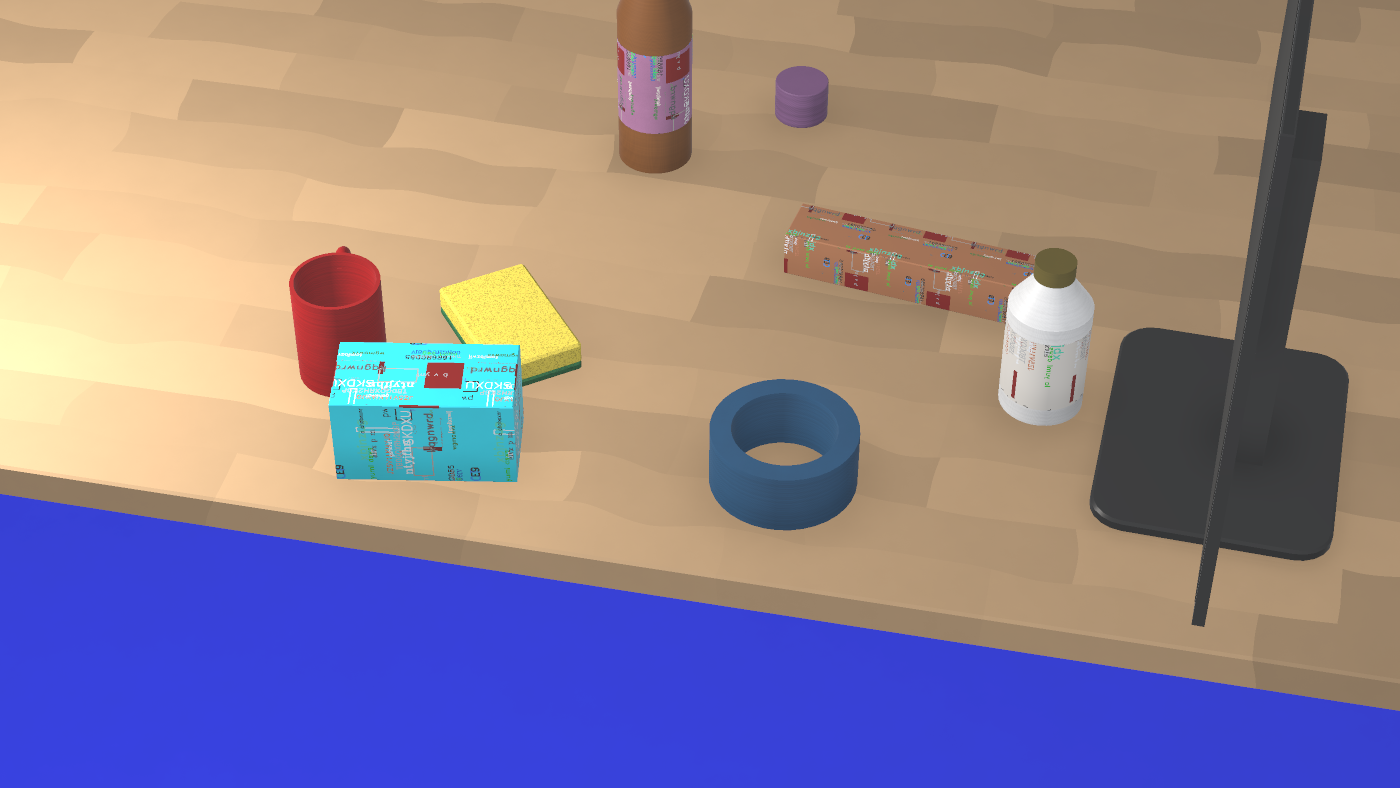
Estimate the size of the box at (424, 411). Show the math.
Actual size ~ 13.5 cm
Endpoints: (329, 410), (523, 413)
Size in the image = sqrt((523 - 329)**2 + (413 - 410)**2) = 194 px
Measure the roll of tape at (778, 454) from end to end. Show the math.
Actual size ~ 10.4 cm
Endpoints: (709, 454), (858, 454)
Size in the image = 858 - 709 = 149 px
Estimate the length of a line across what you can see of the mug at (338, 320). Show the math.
Actual size ~ 6.5 cm
Endpoints: (294, 326), (383, 315)
Size in the image = sqrt((383 - 294)**2 + (326 - 315)**2) = 90 px
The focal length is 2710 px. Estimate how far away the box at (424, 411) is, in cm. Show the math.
Distance from the camera = focal length * actual size / size in the image = 2710 * 13.5 / 194 = 188.6 cm
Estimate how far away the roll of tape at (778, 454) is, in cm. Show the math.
Distance from the camera = focal length * actual size / size in the image = 2710 * 10.4 / 149 = 189.2 cm
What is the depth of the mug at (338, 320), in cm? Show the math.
Distance from the camera = focal length * actual size / size in the image = 2710 * 6.5 / 90 = 195.7 cm
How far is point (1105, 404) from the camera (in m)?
2.00
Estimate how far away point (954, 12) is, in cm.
239.0
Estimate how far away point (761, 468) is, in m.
1.88
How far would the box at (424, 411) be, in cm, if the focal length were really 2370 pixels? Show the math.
Distance from the camera = focal length * actual size / size in the image = 2370 * 13.5 / 194 = 164.9 cm
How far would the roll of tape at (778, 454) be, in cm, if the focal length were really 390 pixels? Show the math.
Distance from the camera = focal length * actual size / size in the image = 390 * 10.4 / 149 = 27.2 cm
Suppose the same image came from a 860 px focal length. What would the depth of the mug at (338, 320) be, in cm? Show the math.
Distance from the camera = focal length * actual size / size in the image = 860 * 6.5 / 90 = 62.1 cm
